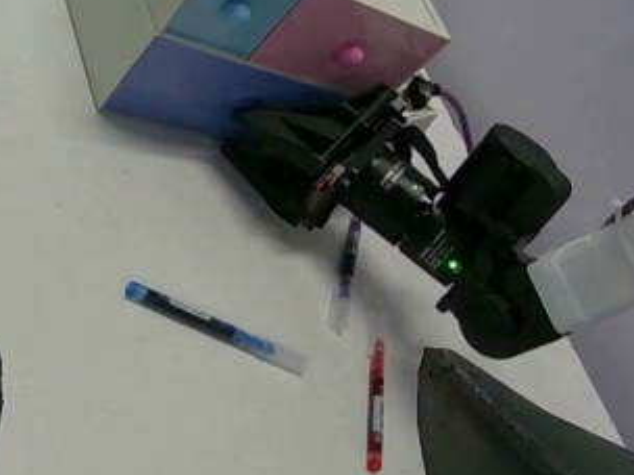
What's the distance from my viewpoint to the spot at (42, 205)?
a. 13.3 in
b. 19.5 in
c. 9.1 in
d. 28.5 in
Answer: b
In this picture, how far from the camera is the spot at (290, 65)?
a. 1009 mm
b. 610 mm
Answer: b
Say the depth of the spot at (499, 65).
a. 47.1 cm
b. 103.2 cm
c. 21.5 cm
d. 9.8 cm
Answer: b
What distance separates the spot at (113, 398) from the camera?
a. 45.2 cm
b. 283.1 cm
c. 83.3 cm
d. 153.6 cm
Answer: a
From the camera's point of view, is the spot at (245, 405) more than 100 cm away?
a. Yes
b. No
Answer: b
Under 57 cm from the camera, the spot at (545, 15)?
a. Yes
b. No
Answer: b
